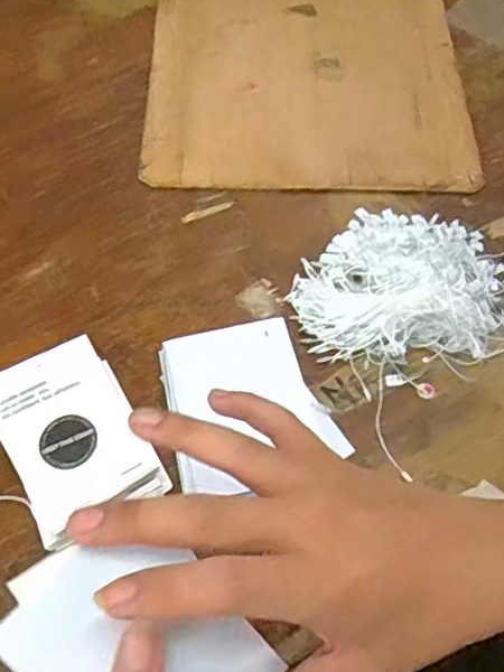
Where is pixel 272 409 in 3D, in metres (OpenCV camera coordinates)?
(0.009, 0.032, 0.294)

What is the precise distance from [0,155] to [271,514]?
1.199ft

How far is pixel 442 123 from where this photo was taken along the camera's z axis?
0.51m

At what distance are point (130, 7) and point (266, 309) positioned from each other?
12.81 inches

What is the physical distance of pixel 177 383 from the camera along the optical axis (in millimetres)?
387

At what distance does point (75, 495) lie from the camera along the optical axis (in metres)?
0.33

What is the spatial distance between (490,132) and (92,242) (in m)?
0.31

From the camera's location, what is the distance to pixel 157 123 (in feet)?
1.64

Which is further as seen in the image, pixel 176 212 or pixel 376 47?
pixel 376 47

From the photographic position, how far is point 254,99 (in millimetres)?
518

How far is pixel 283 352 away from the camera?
0.40 metres

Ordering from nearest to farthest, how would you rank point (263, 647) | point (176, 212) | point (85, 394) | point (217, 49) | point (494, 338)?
point (263, 647)
point (85, 394)
point (494, 338)
point (176, 212)
point (217, 49)

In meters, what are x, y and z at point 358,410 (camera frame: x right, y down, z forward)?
(0.063, 0.043, 0.393)

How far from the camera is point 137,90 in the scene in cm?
51.8

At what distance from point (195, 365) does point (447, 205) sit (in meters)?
0.22

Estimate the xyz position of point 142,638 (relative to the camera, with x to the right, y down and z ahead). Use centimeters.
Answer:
(-3.9, 10.9, 24.2)

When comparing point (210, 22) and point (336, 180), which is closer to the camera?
point (336, 180)

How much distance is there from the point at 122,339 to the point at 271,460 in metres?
0.18

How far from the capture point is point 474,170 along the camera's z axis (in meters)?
0.49

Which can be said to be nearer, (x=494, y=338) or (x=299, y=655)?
(x=299, y=655)

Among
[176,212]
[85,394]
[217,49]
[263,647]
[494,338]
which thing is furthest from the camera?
[217,49]

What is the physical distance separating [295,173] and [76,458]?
0.853 ft

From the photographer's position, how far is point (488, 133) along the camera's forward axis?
511 mm
